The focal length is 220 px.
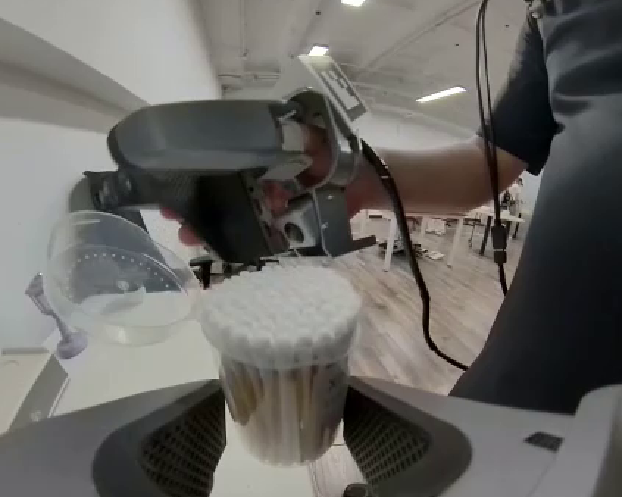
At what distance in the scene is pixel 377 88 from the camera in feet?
13.128

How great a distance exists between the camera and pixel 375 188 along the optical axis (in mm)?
202

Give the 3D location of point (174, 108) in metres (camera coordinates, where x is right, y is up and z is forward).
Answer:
(-0.054, 0.059, 0.073)

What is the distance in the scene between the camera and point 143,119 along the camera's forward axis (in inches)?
2.60

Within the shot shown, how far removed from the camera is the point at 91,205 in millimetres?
622

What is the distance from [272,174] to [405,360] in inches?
63.75

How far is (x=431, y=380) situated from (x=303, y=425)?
1.578 metres

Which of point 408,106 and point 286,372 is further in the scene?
point 408,106

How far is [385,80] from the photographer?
3.801 m

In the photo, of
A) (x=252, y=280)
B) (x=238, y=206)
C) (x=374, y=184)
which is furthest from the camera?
(x=374, y=184)

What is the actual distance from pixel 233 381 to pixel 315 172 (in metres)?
0.125

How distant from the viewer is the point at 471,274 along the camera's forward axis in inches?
112.10

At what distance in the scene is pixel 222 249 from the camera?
153mm

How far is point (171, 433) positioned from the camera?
0.052 metres

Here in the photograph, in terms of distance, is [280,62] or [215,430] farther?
[280,62]

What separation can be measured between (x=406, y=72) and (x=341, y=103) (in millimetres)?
5028

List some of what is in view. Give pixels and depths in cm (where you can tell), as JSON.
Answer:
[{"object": "cotton swab container", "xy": [284, 396], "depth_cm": 7.0}, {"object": "clear lid", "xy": [113, 280]}]

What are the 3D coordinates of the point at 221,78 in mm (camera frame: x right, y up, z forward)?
(-1697, 3472, 3684)
